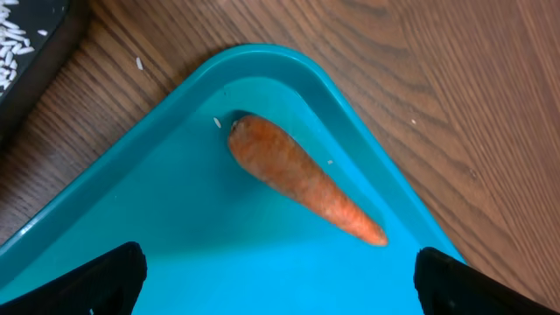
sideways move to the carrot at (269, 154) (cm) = left: 0.5
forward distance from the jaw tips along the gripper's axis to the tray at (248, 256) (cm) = 6.4
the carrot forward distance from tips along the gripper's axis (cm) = 5.8
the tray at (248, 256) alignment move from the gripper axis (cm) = left: 2.0 / down: 6.4
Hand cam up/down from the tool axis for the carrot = up
